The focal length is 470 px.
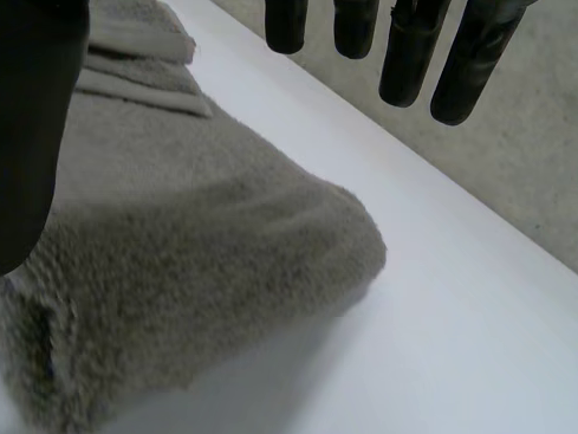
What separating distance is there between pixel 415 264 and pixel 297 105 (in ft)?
0.864

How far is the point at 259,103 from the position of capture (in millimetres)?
542

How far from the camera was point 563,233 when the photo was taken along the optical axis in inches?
23.65

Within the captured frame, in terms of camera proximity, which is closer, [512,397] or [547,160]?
[512,397]

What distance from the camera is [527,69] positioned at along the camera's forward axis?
1.891ft

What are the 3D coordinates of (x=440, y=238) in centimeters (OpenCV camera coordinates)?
(15.5, 2.2, 48.7)

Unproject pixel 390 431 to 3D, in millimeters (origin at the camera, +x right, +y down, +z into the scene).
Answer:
(60, 128, 280)

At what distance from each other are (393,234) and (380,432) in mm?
211

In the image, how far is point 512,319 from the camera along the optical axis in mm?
428

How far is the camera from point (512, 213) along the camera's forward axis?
0.621 metres

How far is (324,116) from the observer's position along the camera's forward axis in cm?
59.7

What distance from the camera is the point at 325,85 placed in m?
0.693

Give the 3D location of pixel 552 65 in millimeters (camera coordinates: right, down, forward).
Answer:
(311, -179, 564)

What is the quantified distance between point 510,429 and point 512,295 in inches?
6.77

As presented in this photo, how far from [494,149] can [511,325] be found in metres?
0.275

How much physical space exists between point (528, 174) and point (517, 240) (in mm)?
89

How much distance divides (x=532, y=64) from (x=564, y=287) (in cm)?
26.7

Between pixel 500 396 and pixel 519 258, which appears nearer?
pixel 500 396

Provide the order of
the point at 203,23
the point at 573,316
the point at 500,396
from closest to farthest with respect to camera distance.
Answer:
1. the point at 500,396
2. the point at 573,316
3. the point at 203,23

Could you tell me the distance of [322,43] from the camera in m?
0.683

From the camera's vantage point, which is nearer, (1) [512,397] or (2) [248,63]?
(1) [512,397]

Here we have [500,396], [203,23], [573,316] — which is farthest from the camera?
[203,23]

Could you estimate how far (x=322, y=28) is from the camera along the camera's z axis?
2.226 feet
